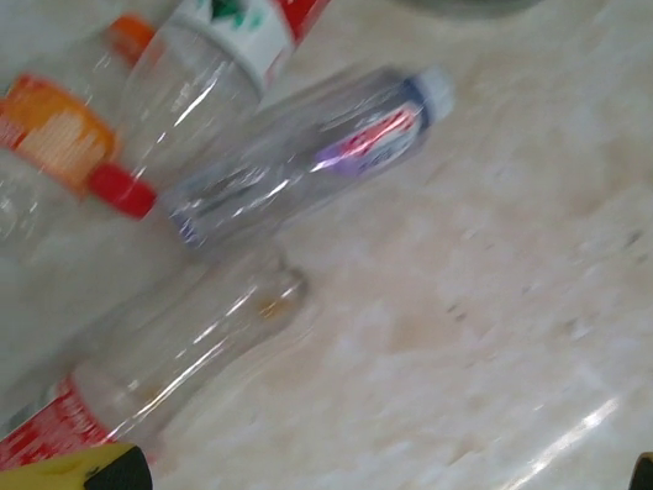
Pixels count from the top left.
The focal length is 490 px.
(1) Starting at the middle of the photo, does the path to the red cap at (122, 190) head towards or away from the left border?
[A] towards [B] away from
Solution: A
(2) Would you be wrong to say the red label at (53, 427) is in neither the centre nor the right of the picture?
[A] yes [B] no
Solution: B
(3) Sorting detections by x descending, would the red label at (53, 427) come after or before an object sitting exactly at the image centre?
[A] after [B] before
Solution: A
(4) Sweeping right in the camera image, does the gripper travel away from or toward the red cap at (122, 190)?
[A] toward [B] away from
Solution: B
